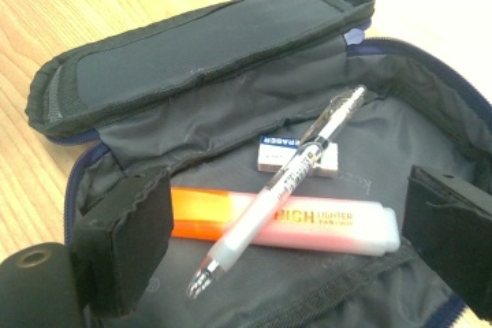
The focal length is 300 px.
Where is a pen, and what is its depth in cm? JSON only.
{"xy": [223, 256], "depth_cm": 11.9}
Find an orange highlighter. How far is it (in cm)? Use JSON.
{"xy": [327, 224], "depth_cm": 13.7}
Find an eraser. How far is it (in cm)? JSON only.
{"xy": [278, 146], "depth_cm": 16.4}
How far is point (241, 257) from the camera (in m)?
0.14
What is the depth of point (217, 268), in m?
0.12
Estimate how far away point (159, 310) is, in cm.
13.2
